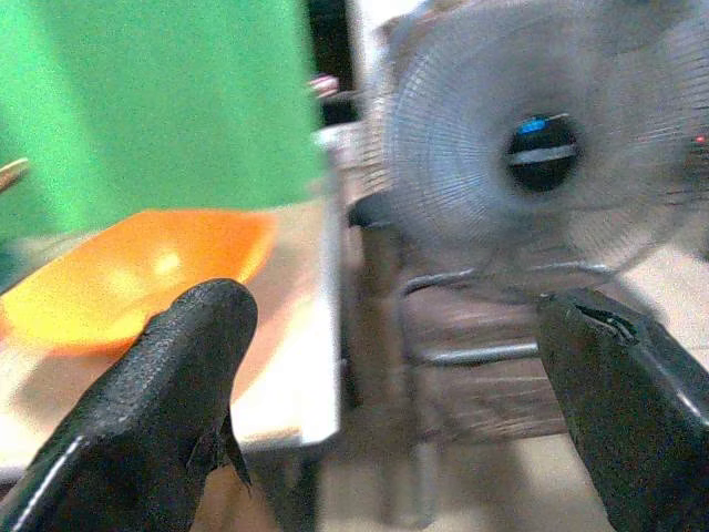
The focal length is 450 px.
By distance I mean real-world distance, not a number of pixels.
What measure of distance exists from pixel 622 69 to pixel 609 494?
56.3cm

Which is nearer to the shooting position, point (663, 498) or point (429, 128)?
point (663, 498)

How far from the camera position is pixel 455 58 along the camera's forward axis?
528 millimetres

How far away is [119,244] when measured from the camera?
404mm

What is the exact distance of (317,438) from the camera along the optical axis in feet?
0.828

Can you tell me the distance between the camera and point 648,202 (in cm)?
55.8

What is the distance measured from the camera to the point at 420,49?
54.3cm

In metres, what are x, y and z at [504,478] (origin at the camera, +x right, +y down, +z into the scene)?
(0.282, 0.402, 0.853)

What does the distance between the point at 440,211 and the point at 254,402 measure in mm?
396

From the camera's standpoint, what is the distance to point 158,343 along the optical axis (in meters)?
0.070

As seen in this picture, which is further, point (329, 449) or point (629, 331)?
point (329, 449)

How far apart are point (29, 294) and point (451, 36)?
0.500 m

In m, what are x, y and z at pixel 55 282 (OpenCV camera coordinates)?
(-0.241, 0.012, 0.359)

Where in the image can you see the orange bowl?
(134, 267)

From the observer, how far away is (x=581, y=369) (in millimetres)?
81

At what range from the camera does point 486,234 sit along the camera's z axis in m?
0.619

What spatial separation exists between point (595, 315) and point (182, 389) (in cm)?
7.1

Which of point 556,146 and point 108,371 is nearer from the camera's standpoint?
point 108,371
